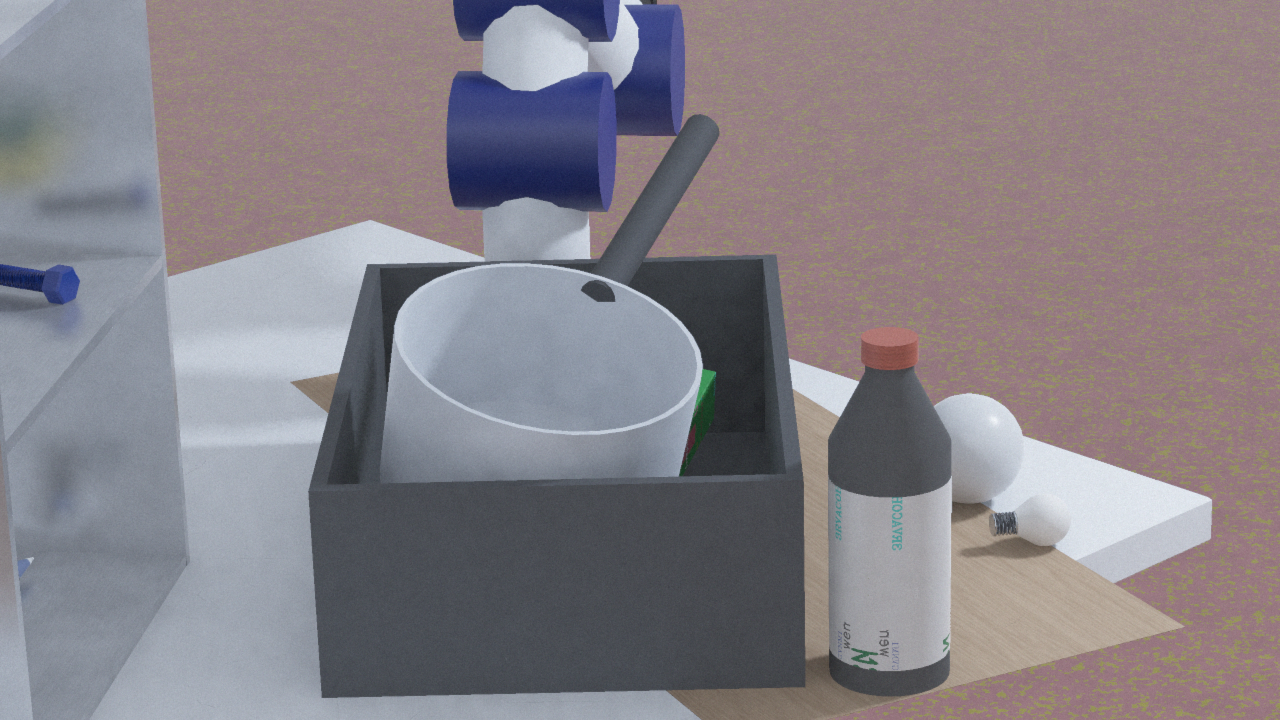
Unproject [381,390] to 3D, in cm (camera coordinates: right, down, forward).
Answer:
(-16.3, 1.9, 204.0)

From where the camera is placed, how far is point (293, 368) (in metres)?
2.230

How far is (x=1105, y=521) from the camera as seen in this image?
194.1 cm

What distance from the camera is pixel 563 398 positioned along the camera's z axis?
6.169ft

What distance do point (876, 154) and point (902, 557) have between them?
161.97 inches

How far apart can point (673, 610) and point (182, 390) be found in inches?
23.08

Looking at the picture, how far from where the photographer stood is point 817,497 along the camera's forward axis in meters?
1.987

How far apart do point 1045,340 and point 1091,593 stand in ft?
9.888

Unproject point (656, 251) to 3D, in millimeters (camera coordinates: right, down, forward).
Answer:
(27, -177, 5282)

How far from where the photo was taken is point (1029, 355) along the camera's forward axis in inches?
187.88

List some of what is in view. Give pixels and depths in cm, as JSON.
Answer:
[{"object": "bottle", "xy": [889, 528], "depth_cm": 169.1}, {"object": "bulb", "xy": [1034, 520], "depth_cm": 189.2}]

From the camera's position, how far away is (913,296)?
5037 millimetres

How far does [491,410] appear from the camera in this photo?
1.872 m

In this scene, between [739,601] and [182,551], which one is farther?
[182,551]

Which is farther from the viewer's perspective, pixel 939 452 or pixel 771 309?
pixel 771 309

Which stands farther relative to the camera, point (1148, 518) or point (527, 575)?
point (1148, 518)

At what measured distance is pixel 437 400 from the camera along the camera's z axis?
1715mm

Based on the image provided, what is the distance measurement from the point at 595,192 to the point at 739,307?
0.118 meters
